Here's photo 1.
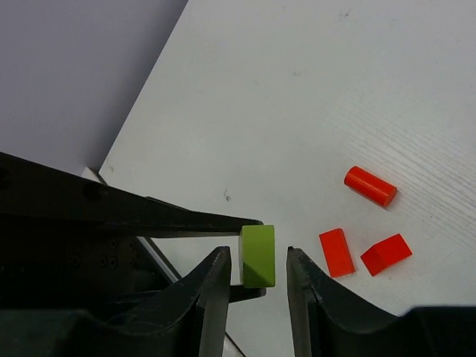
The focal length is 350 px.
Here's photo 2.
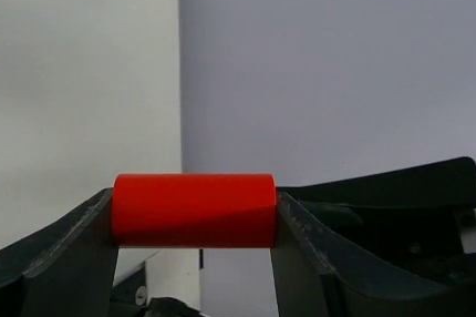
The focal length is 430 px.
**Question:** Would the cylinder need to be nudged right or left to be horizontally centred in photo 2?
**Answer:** Right

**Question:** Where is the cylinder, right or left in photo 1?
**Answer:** Right

